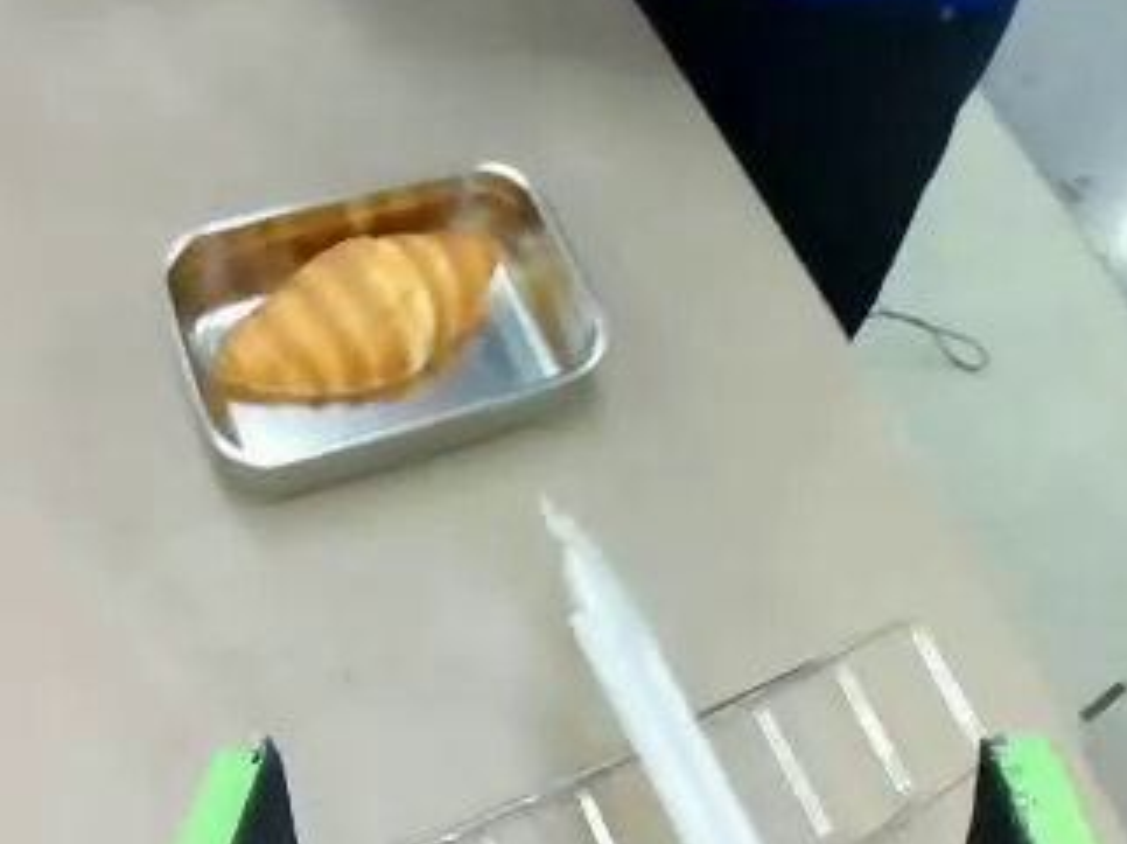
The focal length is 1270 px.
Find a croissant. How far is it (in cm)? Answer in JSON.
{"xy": [379, 309], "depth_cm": 57.0}
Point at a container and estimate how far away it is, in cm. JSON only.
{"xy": [540, 337], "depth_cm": 62.6}
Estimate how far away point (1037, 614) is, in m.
1.565
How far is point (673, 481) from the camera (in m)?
0.597
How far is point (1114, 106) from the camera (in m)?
2.098
